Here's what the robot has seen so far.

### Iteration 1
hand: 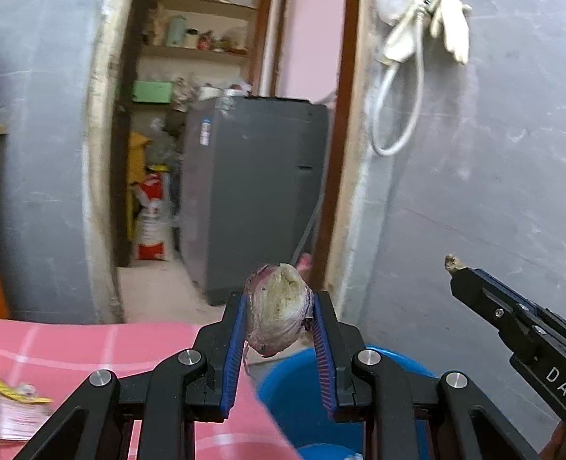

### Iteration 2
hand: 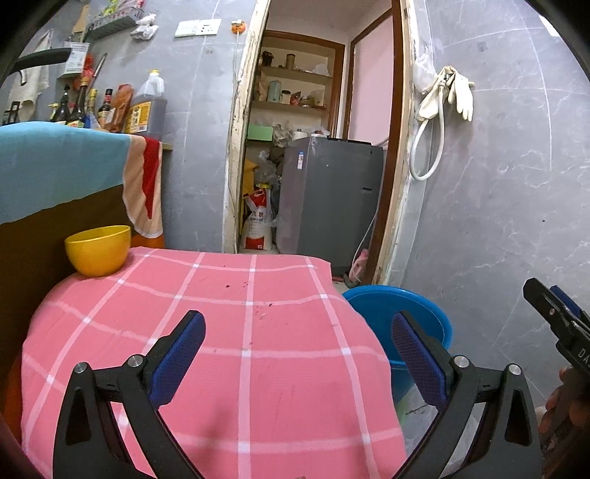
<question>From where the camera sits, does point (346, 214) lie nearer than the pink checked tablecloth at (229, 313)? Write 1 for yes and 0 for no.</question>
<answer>0</answer>
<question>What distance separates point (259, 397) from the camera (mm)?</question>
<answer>165 millimeters.</answer>
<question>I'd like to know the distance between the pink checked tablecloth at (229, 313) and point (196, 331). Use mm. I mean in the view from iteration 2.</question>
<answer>187 millimeters.</answer>
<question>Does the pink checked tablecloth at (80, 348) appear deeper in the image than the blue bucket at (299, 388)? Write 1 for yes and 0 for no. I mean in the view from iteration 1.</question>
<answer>0</answer>
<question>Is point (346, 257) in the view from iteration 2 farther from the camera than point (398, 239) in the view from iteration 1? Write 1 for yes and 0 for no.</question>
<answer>1</answer>
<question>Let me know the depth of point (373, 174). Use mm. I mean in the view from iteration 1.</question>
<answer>879 millimeters.</answer>
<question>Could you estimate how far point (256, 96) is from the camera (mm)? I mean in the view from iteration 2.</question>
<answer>1677 millimeters.</answer>
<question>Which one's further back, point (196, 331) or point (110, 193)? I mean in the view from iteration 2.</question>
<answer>Point (110, 193).</answer>
